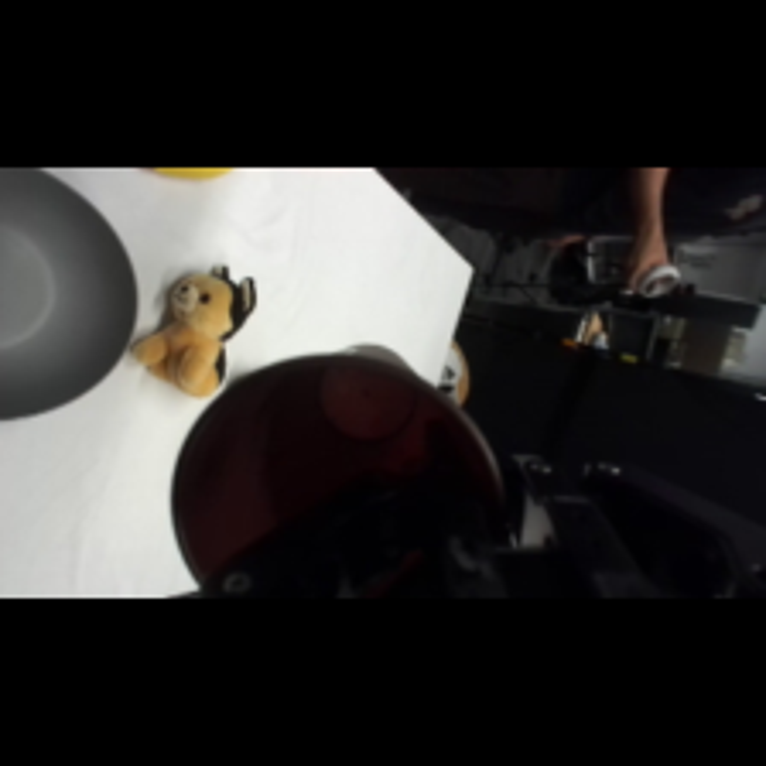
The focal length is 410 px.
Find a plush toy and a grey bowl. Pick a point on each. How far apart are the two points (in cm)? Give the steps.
Plush toy: pixel (210, 312), depth ≈ 38.6 cm
Grey bowl: pixel (66, 282), depth ≈ 33.6 cm
Gap across the image ≈ 9.7 cm
Depth gap = 38.6 − 33.6 = 5.0 cm
Distance = √(gap across the image² + depth gap²) = √(9.7² + 5.0²) = 10.9 cm
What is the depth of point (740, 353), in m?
3.843
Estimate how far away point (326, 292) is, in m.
0.576
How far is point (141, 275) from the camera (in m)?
0.387
